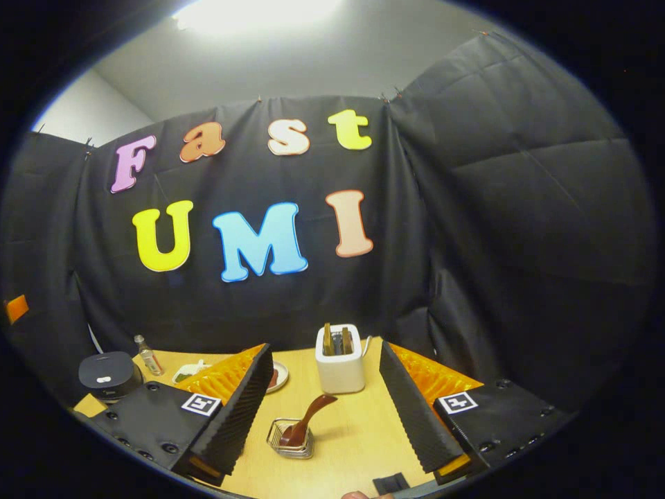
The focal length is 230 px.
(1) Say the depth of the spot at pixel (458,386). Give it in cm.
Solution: 7.4 centimetres
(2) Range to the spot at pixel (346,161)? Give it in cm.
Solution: 98.1 centimetres
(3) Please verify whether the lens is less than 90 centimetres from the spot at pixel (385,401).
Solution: yep
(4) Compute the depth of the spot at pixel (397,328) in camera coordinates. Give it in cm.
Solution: 92.5 centimetres
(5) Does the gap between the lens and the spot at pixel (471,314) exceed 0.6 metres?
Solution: yep
